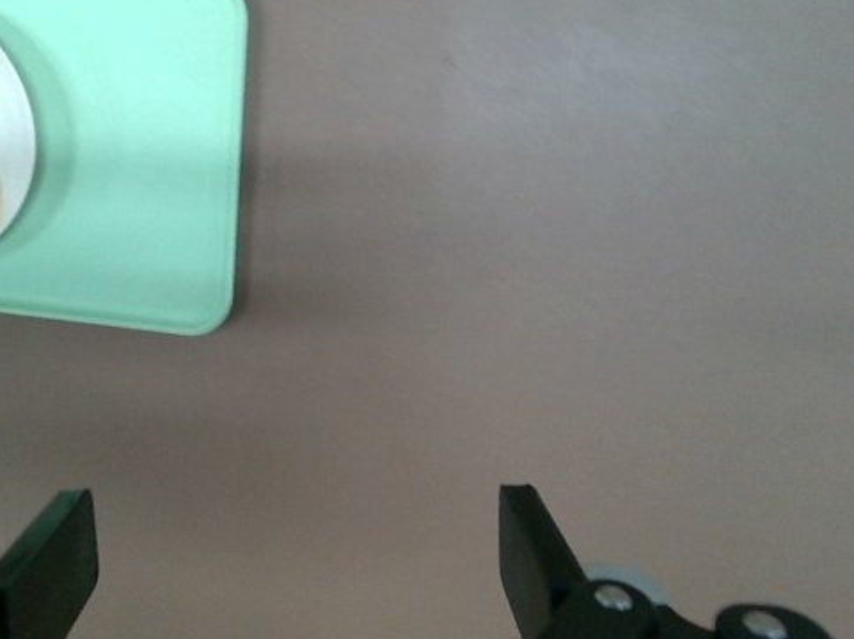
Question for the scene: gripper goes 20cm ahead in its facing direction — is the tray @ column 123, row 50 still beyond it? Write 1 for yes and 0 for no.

1

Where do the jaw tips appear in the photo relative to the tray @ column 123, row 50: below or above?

below

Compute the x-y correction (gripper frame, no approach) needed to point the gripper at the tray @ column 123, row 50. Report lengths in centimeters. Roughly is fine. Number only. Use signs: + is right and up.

(-15, 16)

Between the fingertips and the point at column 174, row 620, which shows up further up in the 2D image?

the fingertips

